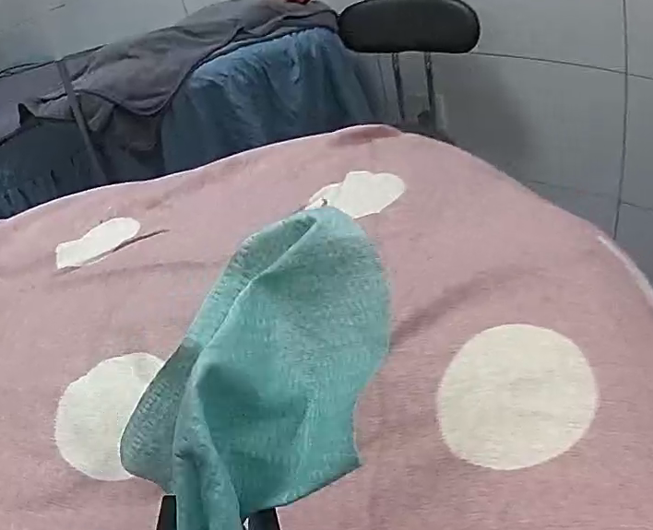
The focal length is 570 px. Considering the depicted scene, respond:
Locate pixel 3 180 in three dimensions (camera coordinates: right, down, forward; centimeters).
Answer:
(-72.6, -22.5, 115.1)

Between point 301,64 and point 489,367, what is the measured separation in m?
0.941

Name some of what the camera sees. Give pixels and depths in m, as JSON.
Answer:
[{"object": "teal cloth", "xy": [280, 379], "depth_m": 0.101}]

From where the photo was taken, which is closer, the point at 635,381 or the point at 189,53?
the point at 635,381

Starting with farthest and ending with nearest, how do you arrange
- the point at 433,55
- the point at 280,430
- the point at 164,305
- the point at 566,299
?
the point at 433,55, the point at 164,305, the point at 566,299, the point at 280,430

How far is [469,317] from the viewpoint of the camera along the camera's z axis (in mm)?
253

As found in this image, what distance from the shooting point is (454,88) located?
1271mm

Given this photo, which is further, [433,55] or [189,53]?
[433,55]

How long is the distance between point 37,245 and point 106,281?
5.19 inches

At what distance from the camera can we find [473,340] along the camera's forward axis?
0.242m

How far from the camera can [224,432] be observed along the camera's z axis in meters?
0.097

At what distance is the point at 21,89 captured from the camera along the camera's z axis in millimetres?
1436

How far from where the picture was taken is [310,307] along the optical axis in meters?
0.104

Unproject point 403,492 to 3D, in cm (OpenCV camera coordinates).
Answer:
(3.2, 8.6, 20.7)

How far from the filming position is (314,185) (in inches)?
14.86

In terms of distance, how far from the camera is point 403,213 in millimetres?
323

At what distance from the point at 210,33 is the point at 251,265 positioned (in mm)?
991

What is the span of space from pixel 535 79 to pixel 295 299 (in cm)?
122.1
